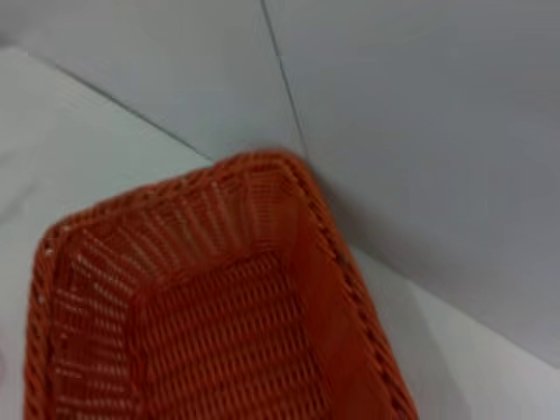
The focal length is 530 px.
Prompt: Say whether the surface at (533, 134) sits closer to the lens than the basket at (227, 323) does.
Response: Yes.

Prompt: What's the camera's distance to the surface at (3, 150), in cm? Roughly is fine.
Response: ~65 cm.

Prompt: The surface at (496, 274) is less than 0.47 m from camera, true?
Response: Yes.

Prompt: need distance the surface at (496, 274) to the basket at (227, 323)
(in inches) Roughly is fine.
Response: ~8 in.

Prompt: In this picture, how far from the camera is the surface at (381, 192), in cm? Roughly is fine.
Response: ~35 cm.

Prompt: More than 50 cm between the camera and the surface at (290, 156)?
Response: No.

